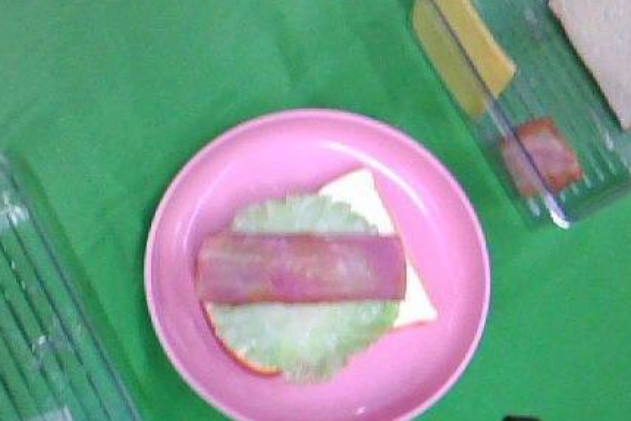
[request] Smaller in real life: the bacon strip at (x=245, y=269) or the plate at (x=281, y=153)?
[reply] The bacon strip.
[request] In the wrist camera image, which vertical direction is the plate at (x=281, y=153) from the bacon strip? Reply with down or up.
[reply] Up.
